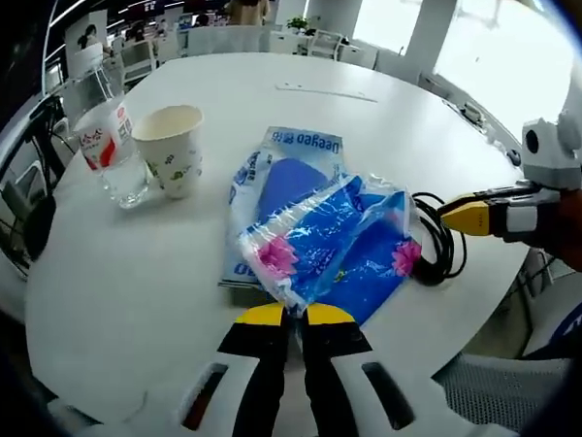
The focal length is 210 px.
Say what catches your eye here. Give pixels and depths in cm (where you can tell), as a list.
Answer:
- blue tissue pack (333, 244): 14.0 cm
- paper cup (173, 147): 14.1 cm
- flat pouch (284, 181): 21.6 cm
- red-labelled plastic cup (110, 147)
- table (299, 88): 43.3 cm

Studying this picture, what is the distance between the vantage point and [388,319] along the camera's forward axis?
15.4 centimetres

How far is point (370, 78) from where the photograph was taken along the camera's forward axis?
0.705m

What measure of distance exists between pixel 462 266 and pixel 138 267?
33.3cm

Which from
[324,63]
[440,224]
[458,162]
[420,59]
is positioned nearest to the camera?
[440,224]

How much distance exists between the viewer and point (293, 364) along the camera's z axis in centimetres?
12.5

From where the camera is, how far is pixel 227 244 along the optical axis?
0.554 ft

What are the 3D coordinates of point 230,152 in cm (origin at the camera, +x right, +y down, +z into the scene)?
(-7.9, -8.5, 25.0)

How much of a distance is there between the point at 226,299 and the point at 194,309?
0.093 feet

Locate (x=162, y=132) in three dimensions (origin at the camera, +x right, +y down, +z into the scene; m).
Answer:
(-0.134, -0.087, 0.168)

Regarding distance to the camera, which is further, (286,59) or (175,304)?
(286,59)

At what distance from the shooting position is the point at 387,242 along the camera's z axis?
15.0cm

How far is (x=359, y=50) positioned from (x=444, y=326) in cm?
378.8

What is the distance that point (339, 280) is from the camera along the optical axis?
13.2 cm

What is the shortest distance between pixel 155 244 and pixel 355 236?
6.93 inches

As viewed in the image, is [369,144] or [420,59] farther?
[420,59]

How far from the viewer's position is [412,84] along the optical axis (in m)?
0.973

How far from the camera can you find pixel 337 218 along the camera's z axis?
15.1 cm
